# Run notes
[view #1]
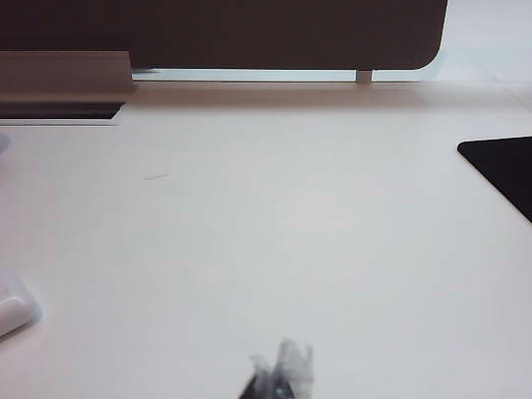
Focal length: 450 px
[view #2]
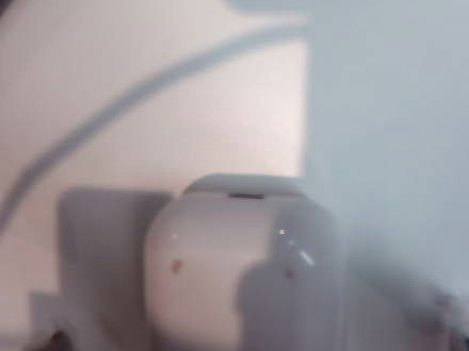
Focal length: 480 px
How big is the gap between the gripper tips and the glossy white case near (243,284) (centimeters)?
1.1
